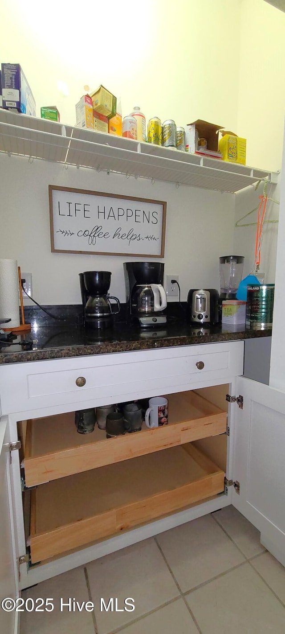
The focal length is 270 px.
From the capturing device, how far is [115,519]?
3.24ft

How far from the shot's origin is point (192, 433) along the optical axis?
1.11 meters

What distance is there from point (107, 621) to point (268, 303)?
4.23 ft

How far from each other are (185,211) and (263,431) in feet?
4.12

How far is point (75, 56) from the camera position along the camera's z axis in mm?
1293

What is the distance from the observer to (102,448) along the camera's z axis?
3.14ft

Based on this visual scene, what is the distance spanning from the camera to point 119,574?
1000mm

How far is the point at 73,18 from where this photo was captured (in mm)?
1268

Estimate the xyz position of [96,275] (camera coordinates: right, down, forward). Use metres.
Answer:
(-0.20, -0.19, 1.20)

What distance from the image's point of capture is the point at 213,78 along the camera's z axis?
5.28 ft

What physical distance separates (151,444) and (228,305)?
2.30 feet

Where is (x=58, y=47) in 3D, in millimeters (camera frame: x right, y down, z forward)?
(-395, -1265, 1260)

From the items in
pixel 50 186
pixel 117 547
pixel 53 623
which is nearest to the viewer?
pixel 53 623

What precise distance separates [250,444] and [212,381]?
29cm

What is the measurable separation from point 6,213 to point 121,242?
568mm

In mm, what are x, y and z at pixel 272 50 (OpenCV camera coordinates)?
(694, -1424, 1430)

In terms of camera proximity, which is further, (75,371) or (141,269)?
(141,269)

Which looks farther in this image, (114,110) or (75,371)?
(114,110)

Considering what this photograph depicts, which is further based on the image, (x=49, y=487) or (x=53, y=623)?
(x=49, y=487)

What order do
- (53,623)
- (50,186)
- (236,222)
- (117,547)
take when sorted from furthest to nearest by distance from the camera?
(236,222) > (50,186) > (117,547) > (53,623)

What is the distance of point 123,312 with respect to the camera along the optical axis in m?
1.49

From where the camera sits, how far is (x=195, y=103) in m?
1.58

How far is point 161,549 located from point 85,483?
41 centimetres
